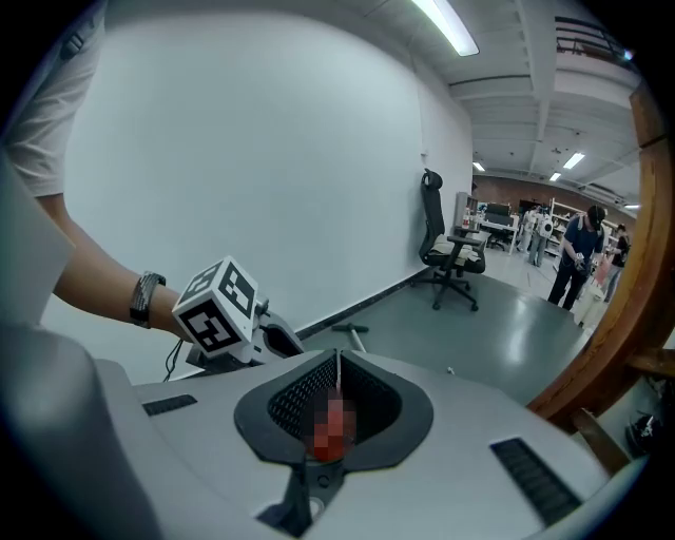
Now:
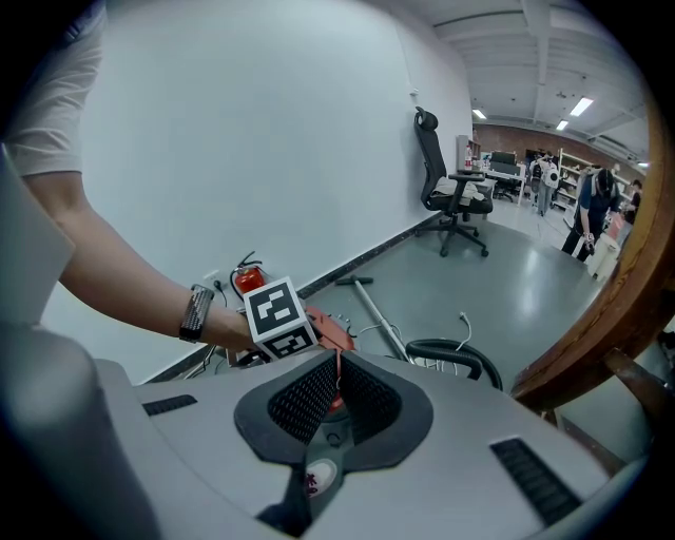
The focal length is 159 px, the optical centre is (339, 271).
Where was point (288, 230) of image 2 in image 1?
[295, 276]
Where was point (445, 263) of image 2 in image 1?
[437, 316]
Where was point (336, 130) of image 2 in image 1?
[352, 188]
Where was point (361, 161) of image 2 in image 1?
[369, 218]
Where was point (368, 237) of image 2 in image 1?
[367, 287]
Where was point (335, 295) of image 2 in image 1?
[331, 341]
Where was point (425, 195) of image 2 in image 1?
[423, 251]
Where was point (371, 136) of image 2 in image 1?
[382, 195]
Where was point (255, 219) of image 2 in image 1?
[267, 263]
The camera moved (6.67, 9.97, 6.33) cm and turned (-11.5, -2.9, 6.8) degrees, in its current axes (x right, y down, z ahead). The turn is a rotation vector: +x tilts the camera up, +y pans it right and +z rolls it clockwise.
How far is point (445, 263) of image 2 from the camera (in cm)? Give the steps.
Same point in image 1: (437, 316)
Lens distortion: too large to triangulate
Depth by eye ≈ 111.8 cm
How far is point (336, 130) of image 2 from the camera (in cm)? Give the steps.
Same point in image 1: (352, 188)
Lens distortion: too large to triangulate
Depth by eye ≈ 71.3 cm
